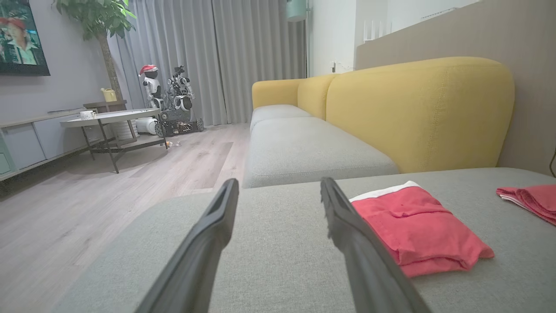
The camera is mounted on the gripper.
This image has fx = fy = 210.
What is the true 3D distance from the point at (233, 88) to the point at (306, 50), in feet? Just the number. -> 4.4
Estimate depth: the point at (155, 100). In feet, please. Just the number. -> 10.6
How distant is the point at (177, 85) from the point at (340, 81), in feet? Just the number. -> 8.7
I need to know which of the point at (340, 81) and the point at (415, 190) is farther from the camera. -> point at (340, 81)
